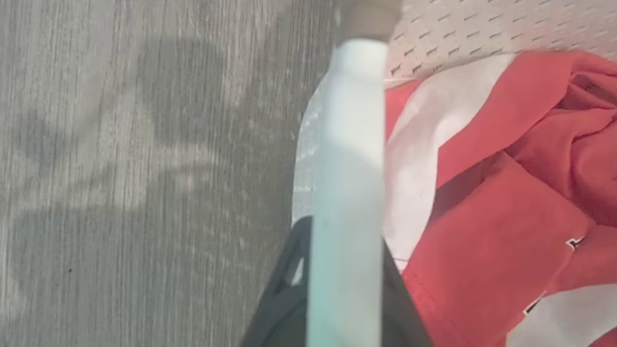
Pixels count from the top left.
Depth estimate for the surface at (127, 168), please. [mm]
217 millimeters.

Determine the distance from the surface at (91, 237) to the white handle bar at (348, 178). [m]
0.183 meters.

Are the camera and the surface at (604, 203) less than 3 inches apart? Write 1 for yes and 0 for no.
0

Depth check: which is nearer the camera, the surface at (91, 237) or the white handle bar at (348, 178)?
The white handle bar at (348, 178).

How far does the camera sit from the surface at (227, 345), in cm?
22.6 centimeters.

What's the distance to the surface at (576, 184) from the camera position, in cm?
18.6 centimeters.

